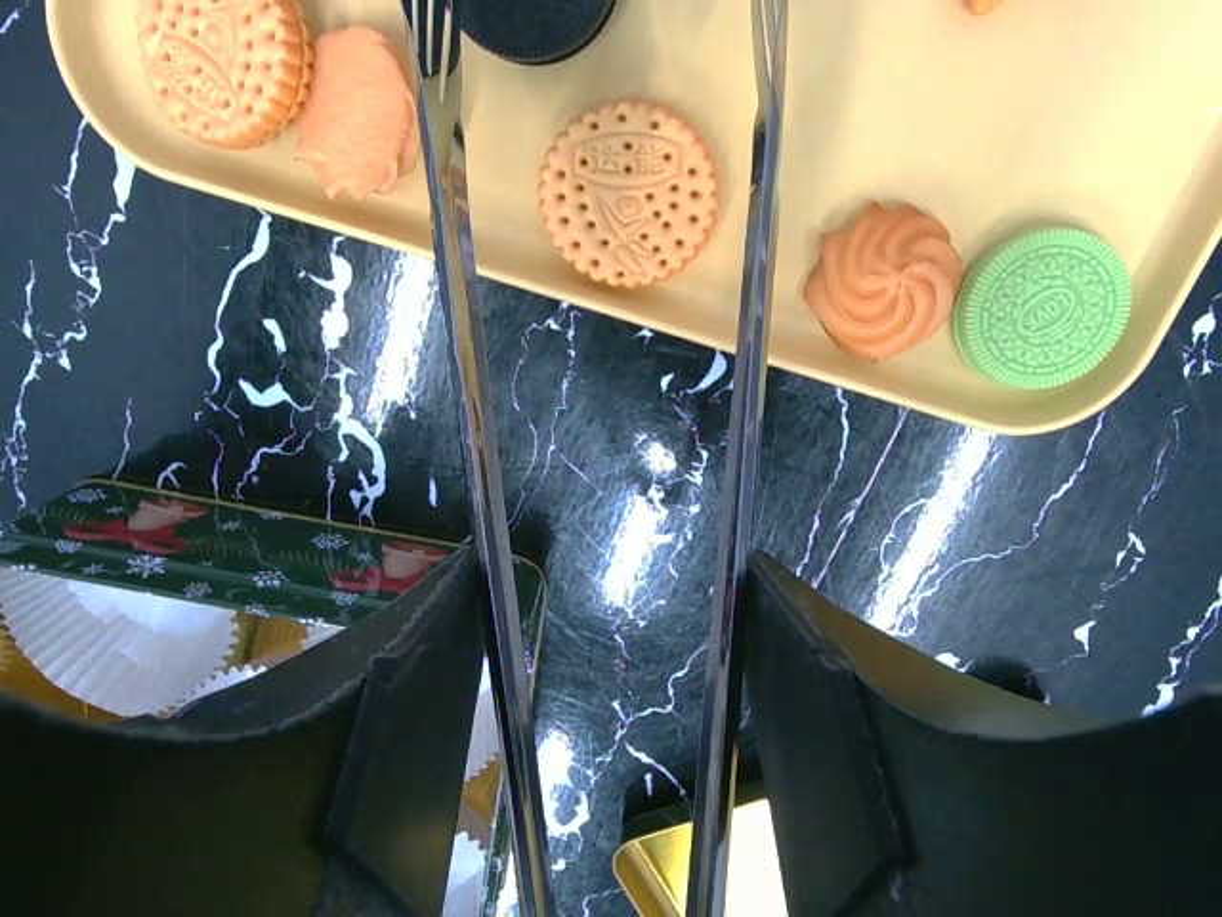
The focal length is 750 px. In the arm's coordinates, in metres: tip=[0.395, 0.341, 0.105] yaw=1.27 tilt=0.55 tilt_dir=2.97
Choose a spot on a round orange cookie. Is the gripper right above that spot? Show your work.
Round orange cookie: pixel (625, 176)
Spot straight below the gripper: (635, 436)
Error right in the image ≈ -0.002 m
Error up in the image ≈ 0.076 m
Image right, in the arm's axes = (cos(yaw), sin(yaw)) = (cos(1.27), sin(1.27)) = (0.296, 0.955)
Image up, in the arm's axes = (-sin(yaw), cos(yaw)) = (-0.955, 0.296)
Move = error right × image right + error up × image up = -0.002 × (0.296, 0.955) + 0.076 × (-0.955, 0.296) = (-0.073, 0.021) m
Target = tip + move = (0.395, 0.341) + (-0.073, 0.021) = (0.322, 0.362) m
Length of the move = √((-0.073)² + 0.021²) = 0.076 m
Lined up (within 0.02 m)? 0.076 ≥ 0.02, so no
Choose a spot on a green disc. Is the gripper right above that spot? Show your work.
Green disc: pixel (1041, 310)
Spot straight below the gripper: (635, 436)
Error right in the image ≈ 0.113 m
Error up in the image ≈ 0.042 m
Image right, in the arm's axes = (cos(yaw), sin(yaw)) = (cos(1.27), sin(1.27)) = (0.296, 0.955)
Image up, in the arm's axes = (-sin(yaw), cos(yaw)) = (-0.955, 0.296)
Move = error right × image right + error up × image up = 0.113 × (0.296, 0.955) + 0.042 × (-0.955, 0.296) = (-0.007, 0.120) m
Target = tip + move = (0.395, 0.341) + (-0.007, 0.120) = (0.388, 0.461) m
Length of the move = √((-0.007)² + 0.120²) = 0.120 m
Lined up (within 0.02 m)? 0.120 ≥ 0.02, so no
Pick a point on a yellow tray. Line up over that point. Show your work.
Yellow tray: pixel (1037, 113)
Spot straight below the gripper: (635, 436)
Error right in the image ≈ 0.105 m
Error up in the image ≈ 0.092 m
Image right, in the arm's axes = (cos(yaw), sin(yaw)) = (cos(1.27), sin(1.27)) = (0.296, 0.955)
Image up, in the arm's axes = (-sin(yaw), cos(yaw)) = (-0.955, 0.296)
Move = error right × image right + error up × image up = 0.105 × (0.296, 0.955) + 0.092 × (-0.955, 0.296) = (-0.057, 0.128) m
Target = tip + move = (0.395, 0.341) + (-0.057, 0.128) = (0.338, 0.469) m
Length of the move = √((-0.057)² + 0.128²) = 0.140 m
Already lined up (within 0.02 m)? 0.140 ≥ 0.02, so no
